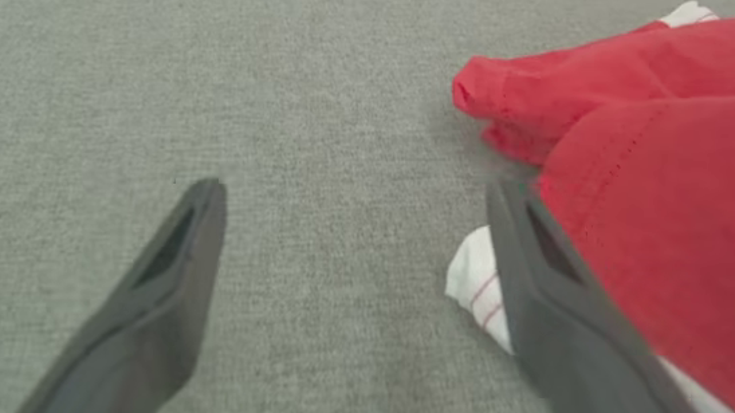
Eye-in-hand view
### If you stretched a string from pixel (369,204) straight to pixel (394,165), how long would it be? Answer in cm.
I get 1.9 centimetres.

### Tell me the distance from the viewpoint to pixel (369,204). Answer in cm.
Roughly 19.4 centimetres.

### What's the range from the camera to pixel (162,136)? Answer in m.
Estimated at 0.212 metres.

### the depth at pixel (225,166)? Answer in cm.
Roughly 20.2 centimetres.

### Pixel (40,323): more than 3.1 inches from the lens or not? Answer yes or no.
yes

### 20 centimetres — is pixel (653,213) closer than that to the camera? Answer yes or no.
yes

